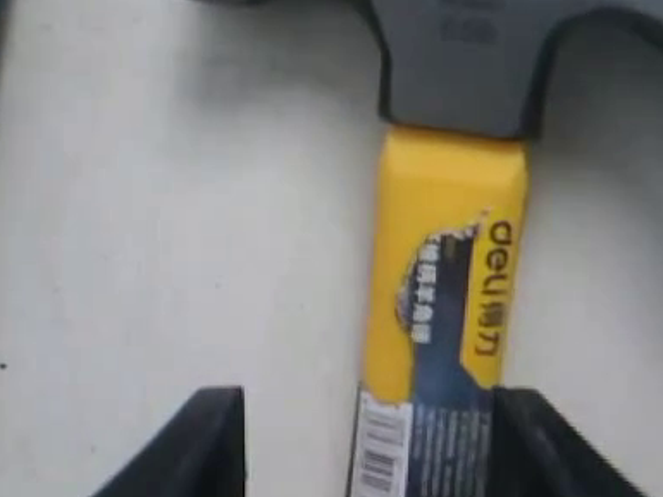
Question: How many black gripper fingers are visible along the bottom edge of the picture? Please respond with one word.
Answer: Two

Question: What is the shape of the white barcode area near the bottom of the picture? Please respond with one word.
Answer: Rectangular

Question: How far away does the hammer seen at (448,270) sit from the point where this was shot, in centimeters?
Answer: 13.1 cm

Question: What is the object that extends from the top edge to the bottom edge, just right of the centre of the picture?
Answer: It is a hammer with a dark grey head and a label on its yellow handle.

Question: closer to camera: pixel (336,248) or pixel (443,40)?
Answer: pixel (443,40)

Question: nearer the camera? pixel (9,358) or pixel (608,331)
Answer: pixel (608,331)

